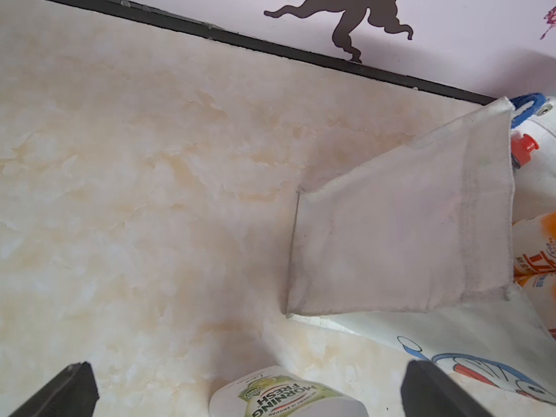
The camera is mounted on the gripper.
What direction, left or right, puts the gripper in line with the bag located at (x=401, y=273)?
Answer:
right
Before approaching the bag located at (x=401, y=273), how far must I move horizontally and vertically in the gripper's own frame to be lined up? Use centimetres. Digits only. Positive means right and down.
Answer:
(11.8, 7.8)
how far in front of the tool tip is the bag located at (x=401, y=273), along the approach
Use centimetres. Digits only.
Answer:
14.0
